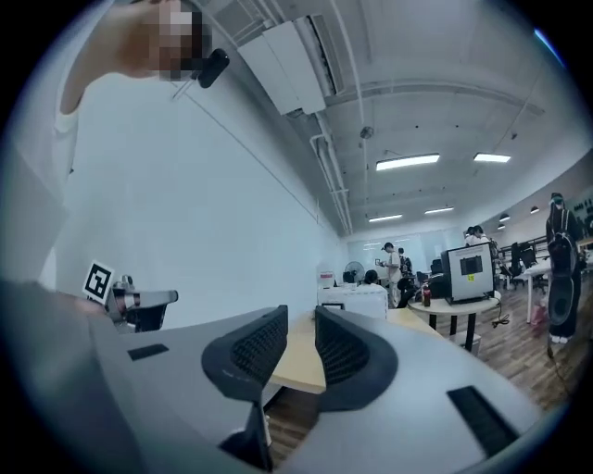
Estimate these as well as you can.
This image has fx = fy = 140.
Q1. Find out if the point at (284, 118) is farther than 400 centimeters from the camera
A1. nope

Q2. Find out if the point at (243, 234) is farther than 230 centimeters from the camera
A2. nope

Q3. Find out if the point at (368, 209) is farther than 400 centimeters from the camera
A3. yep

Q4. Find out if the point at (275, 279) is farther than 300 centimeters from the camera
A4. nope

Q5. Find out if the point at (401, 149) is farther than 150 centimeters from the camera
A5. yep

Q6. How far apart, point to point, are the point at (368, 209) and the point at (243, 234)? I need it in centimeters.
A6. 556

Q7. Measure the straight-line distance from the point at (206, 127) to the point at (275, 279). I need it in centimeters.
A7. 127

